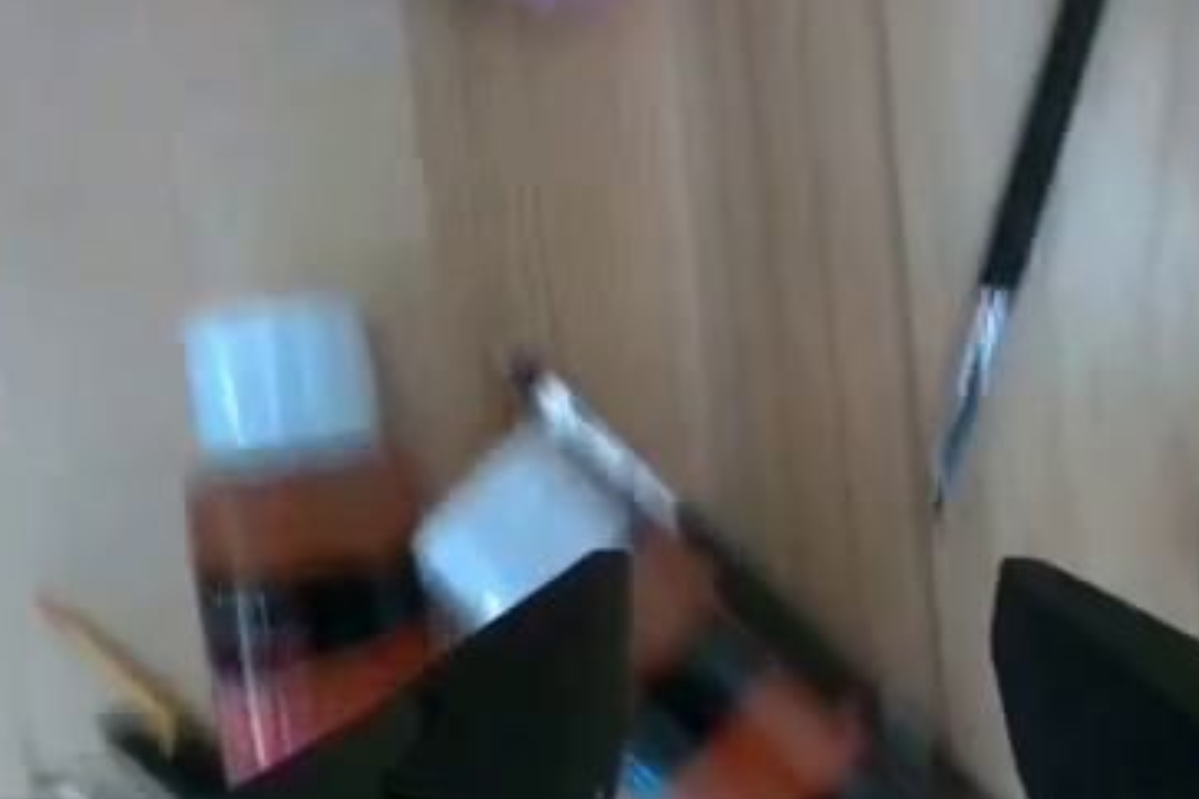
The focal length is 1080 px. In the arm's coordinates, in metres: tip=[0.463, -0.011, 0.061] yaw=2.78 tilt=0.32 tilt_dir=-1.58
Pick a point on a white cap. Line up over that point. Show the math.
White cap: pixel (275, 348)
Going straight down, the gripper lands at: (827, 505)
Gap right in the picture: about -0.078 m
Gap up in the picture: about 0.025 m
Picture right, in the arm's axes = (cos(yaw), sin(yaw)) = (cos(2.78), sin(2.78)) = (-0.935, 0.354)
Picture up, in the arm's axes = (-sin(yaw), cos(yaw)) = (-0.354, -0.935)
Move = gap right * picture right + gap up * picture up = -0.078 * (-0.935, 0.354) + 0.025 * (-0.354, -0.935) = (0.064, -0.051) m
Goal = tip + move = (0.463, -0.011) + (0.064, -0.051) = (0.527, -0.062) m
Distance to move = sqrt(0.064^2 + (-0.051)^2) = 0.082 m
Lined up to begin with (within 0.02 m)? 0.082 >= 0.02, so no
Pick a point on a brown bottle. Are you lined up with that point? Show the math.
Brown bottle: pixel (298, 496)
Going straight down, the gripper lands at: (827, 505)
Gap right in the picture: about -0.075 m
Gap up in the picture: about 0.004 m
Picture right, in the arm's axes = (cos(yaw), sin(yaw)) = (cos(2.78), sin(2.78)) = (-0.935, 0.354)
Picture up, in the arm's axes = (-sin(yaw), cos(yaw)) = (-0.354, -0.935)
Move = gap right * picture right + gap up * picture up = -0.075 * (-0.935, 0.354) + 0.004 * (-0.354, -0.935) = (0.069, -0.030) m
Goal = tip + move = (0.463, -0.011) + (0.069, -0.030) = (0.532, -0.041) m
Distance to move = sqrt(0.069^2 + (-0.030)^2) = 0.075 m
Lined up (within 0.02 m)? 0.075 >= 0.02, so no
